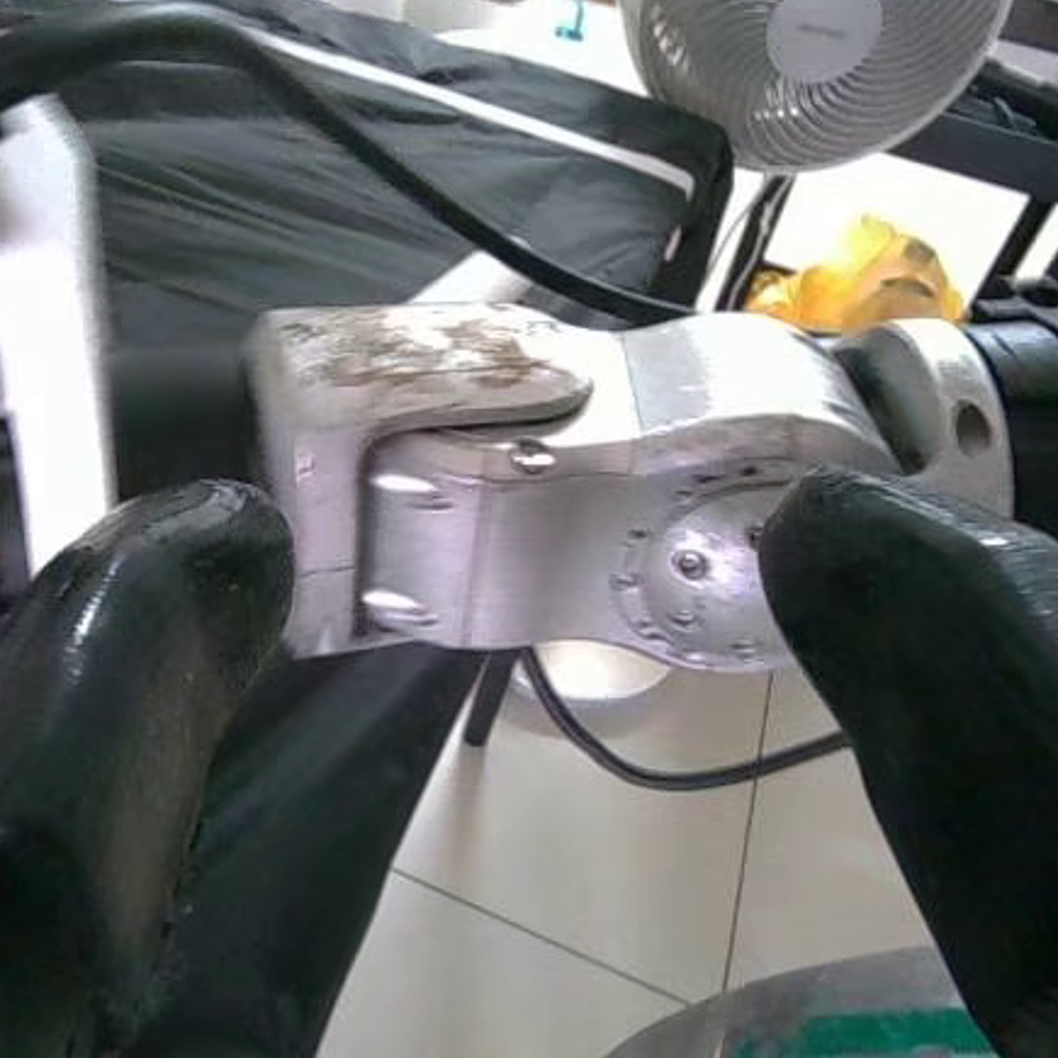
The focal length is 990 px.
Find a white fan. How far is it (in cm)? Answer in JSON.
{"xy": [818, 23], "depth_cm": 72.6}
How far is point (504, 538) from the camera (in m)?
0.153
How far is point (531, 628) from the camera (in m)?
0.165
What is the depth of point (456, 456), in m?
0.145
